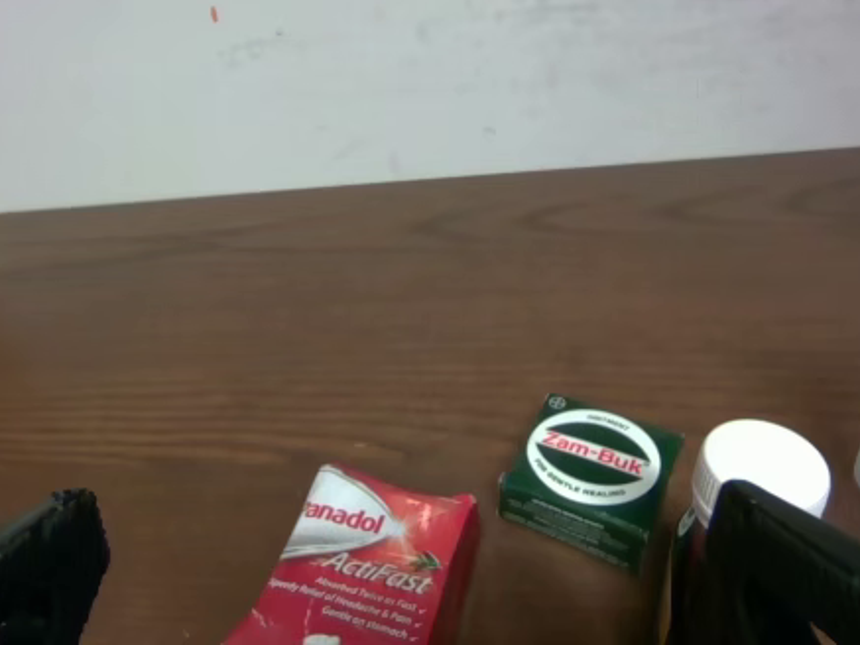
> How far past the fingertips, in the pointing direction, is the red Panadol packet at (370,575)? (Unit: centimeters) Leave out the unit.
9.0
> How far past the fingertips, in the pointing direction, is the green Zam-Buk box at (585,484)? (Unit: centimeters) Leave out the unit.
13.2
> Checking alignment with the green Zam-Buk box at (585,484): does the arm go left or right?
right
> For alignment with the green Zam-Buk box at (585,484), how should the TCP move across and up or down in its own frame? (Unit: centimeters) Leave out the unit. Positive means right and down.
(8.3, 11.6)
